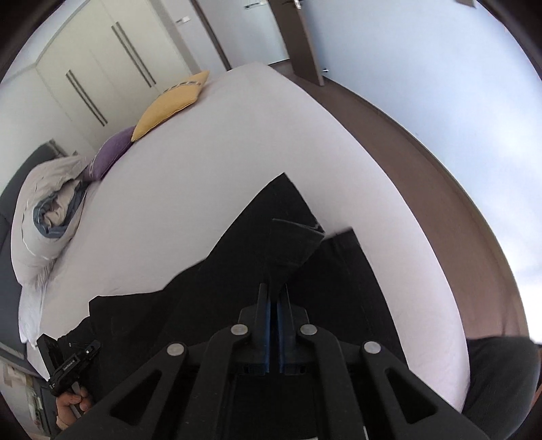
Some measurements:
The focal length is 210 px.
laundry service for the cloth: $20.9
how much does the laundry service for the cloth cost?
it costs $20.9.

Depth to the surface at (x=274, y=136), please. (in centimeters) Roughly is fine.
39

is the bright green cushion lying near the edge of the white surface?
there's a cushion near the edge, but it's yellow-orange rather than green.

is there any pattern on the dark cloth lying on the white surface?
no, it looks plain black with just some folds.

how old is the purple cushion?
can't tell from the photo

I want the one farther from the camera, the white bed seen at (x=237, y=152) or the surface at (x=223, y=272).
white bed seen at (x=237, y=152)

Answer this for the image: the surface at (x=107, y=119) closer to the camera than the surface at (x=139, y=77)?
No.

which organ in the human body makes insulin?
the pancreas

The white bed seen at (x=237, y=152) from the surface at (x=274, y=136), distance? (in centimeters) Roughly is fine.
8

